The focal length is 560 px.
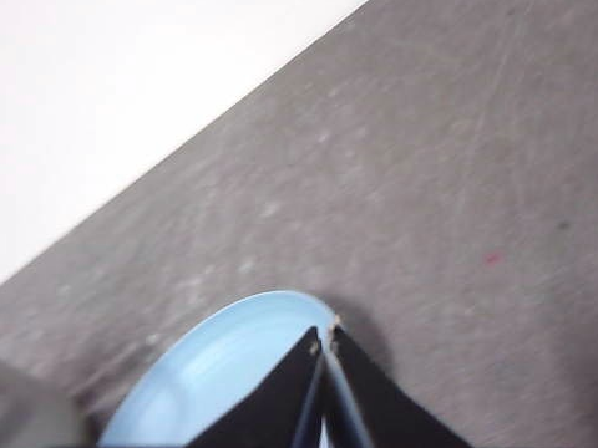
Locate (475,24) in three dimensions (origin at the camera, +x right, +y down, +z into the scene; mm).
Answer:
(147, -167, 467)

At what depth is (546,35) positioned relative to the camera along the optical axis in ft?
1.258

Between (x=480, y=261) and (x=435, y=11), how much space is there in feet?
1.114

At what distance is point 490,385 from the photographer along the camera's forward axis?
9.30 inches

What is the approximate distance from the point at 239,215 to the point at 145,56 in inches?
13.66

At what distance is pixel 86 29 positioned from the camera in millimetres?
731

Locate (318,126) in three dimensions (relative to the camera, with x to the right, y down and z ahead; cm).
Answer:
(1.9, -9.4, 53.8)

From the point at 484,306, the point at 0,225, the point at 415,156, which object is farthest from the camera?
the point at 0,225

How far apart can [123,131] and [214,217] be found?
0.328 meters

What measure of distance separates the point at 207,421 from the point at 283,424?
0.281 metres

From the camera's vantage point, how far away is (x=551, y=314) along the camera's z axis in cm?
23.9

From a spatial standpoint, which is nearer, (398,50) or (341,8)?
(398,50)

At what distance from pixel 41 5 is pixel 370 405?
2.516 ft

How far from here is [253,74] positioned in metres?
0.763

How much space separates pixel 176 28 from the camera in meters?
0.730

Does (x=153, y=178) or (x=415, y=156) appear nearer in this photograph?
(x=415, y=156)

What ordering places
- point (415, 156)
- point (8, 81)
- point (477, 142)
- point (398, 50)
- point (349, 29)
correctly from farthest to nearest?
1. point (8, 81)
2. point (349, 29)
3. point (398, 50)
4. point (415, 156)
5. point (477, 142)

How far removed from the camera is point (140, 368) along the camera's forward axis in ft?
1.461

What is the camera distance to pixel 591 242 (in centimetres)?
24.9

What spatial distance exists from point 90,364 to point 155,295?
0.081m

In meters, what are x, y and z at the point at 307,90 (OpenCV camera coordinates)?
(0.009, -0.149, 0.628)

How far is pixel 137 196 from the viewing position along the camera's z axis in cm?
78.6

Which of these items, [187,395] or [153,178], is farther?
[153,178]
